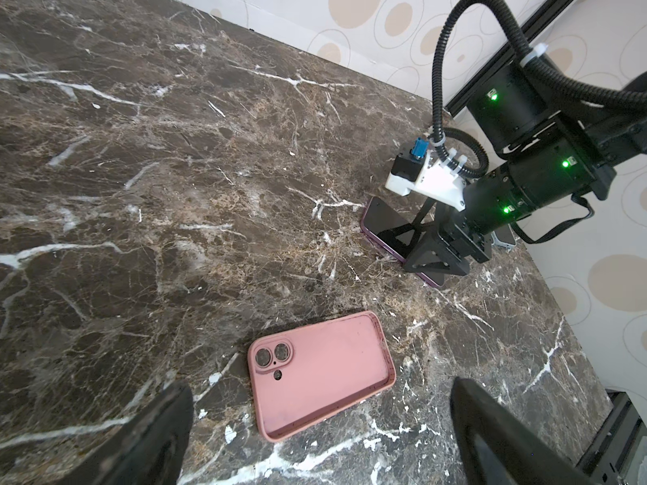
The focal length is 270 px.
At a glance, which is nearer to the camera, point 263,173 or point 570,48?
point 263,173

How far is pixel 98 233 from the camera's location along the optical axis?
21.6 centimetres

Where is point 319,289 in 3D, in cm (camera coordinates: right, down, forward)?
(-0.4, 4.8, 29.5)

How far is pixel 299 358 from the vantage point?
0.251 meters

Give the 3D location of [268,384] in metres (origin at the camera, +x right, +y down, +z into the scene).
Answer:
(-0.046, 0.112, 0.228)

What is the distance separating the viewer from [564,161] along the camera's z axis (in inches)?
9.29

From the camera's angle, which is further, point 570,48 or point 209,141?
point 570,48

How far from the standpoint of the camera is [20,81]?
23.4 centimetres

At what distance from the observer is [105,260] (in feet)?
0.691

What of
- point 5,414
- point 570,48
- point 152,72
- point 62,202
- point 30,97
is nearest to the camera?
point 5,414

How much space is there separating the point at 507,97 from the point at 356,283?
0.225 metres

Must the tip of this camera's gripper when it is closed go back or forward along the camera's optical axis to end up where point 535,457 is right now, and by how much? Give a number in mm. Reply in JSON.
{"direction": "back", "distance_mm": 32}

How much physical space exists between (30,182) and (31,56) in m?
0.133

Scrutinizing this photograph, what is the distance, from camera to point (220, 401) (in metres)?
0.209

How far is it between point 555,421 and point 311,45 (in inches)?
28.38

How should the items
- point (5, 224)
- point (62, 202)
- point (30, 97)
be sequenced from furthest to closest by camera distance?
1. point (30, 97)
2. point (62, 202)
3. point (5, 224)

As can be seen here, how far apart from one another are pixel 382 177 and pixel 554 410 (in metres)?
0.418

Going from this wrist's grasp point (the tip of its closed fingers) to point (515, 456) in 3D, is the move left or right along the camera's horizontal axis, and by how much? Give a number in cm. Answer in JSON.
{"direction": "right", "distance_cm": 4.7}

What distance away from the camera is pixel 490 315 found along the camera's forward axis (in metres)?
0.429

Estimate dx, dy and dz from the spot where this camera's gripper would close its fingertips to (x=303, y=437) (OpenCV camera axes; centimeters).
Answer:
(-1.5, 10.1, 13.3)

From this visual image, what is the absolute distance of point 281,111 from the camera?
1.286 feet

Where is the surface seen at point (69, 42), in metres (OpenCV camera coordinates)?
(-0.258, -0.190, 0.274)

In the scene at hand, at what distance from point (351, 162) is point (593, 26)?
0.597m

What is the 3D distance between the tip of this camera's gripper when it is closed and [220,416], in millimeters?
152

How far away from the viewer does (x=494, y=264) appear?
50.2 centimetres

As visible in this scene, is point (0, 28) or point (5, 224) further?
point (0, 28)

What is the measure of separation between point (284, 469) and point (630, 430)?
65.1 centimetres
